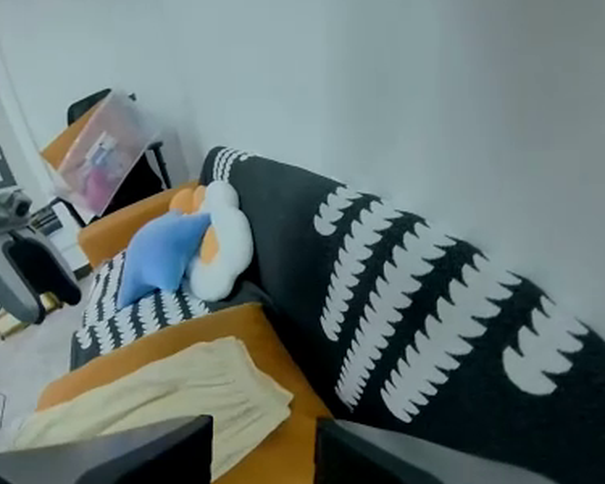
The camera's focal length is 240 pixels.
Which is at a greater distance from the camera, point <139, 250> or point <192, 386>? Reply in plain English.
Farther: point <139, 250>

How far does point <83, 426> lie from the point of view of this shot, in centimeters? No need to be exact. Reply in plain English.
18 cm from the camera.

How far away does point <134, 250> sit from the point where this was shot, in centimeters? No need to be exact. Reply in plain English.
57 cm from the camera.

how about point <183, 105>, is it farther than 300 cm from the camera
no

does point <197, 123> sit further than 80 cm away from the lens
yes

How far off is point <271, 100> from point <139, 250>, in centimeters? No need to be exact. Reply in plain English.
Straight line: 48 cm.

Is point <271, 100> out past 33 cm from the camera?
yes

